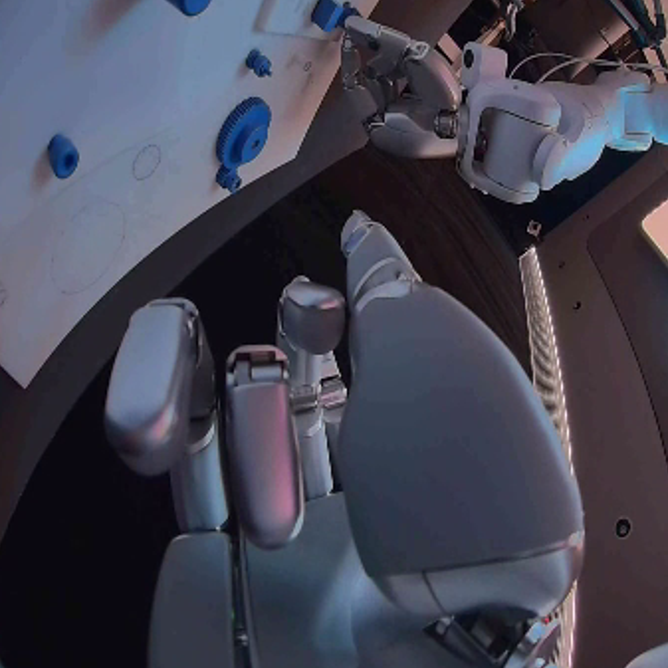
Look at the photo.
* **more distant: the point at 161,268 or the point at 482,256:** the point at 482,256
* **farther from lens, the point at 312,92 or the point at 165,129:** the point at 312,92
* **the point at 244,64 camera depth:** 16.2 centimeters
